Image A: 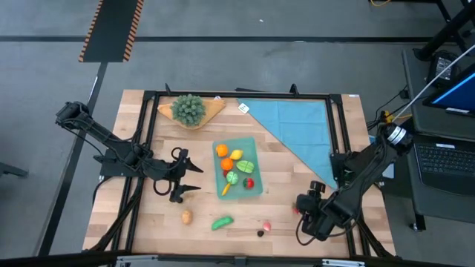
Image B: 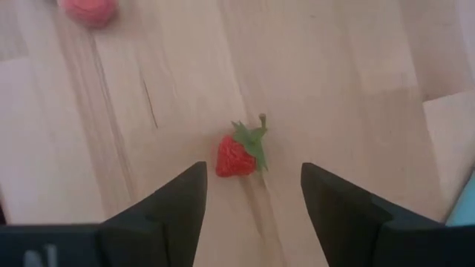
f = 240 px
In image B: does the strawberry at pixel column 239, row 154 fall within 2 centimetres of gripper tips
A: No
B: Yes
A: No
